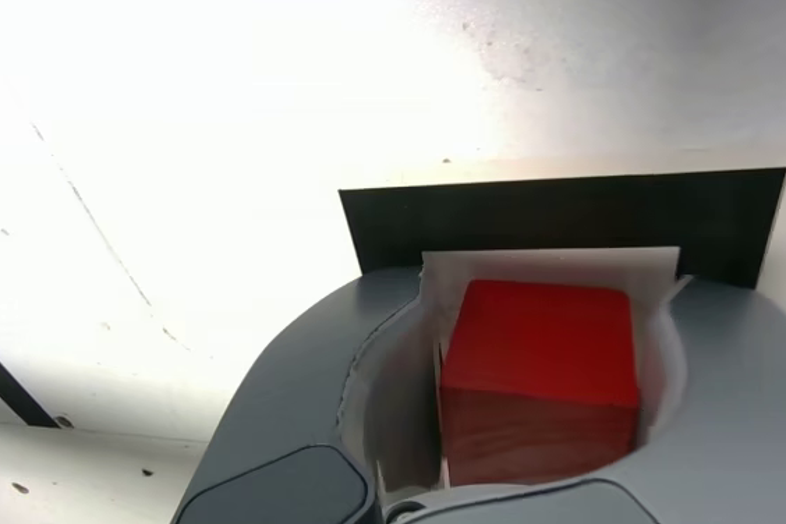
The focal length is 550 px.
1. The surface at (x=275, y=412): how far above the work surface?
roughly 6.8cm
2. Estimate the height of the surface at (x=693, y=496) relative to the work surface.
roughly 7.7cm
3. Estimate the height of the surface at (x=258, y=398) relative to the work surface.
roughly 6.5cm
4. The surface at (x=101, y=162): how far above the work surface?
roughly 0.0cm
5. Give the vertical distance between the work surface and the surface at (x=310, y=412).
roughly 6.7cm
